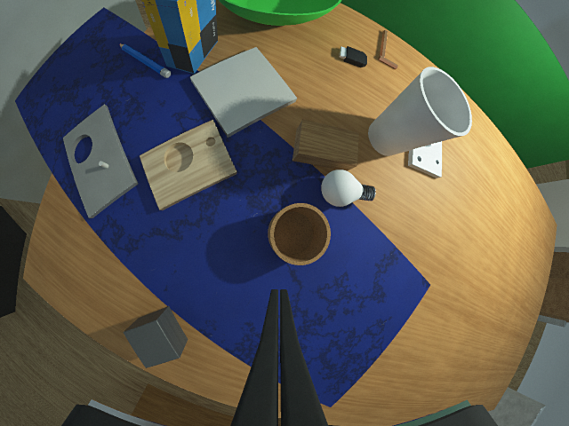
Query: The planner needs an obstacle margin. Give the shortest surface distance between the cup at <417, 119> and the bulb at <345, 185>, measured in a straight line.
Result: 0.05 m
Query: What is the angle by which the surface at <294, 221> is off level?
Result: 0 degrees
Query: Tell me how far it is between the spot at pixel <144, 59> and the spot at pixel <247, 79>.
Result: 0.14 m
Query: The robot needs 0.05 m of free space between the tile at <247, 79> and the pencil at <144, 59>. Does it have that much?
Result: no
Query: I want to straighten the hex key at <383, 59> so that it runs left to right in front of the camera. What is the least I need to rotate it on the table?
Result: 73 degrees
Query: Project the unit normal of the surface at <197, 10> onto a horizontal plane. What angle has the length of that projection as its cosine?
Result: 0 degrees
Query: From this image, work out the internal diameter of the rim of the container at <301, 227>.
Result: 0.05 m
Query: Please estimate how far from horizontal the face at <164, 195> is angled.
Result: 0 degrees
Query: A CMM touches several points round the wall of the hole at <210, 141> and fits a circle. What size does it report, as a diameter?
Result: 0.01 m
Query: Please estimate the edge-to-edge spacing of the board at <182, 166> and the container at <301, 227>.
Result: 0.06 m
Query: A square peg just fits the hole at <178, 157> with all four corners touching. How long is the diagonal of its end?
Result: 0.03 m
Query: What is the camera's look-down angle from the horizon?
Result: 79 degrees
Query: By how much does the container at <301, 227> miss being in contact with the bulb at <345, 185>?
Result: 0.02 m
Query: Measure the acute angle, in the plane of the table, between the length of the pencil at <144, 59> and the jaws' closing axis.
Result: 37 degrees
